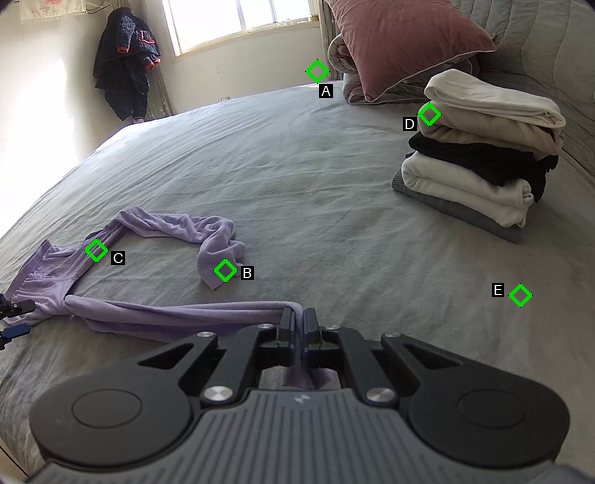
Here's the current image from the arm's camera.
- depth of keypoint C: 38 centimeters
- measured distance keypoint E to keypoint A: 246 centimeters
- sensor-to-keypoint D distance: 29 centimeters
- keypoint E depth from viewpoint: 21 centimeters
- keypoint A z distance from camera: 208 centimeters
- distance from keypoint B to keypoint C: 28 centimeters
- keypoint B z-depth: 30 centimeters
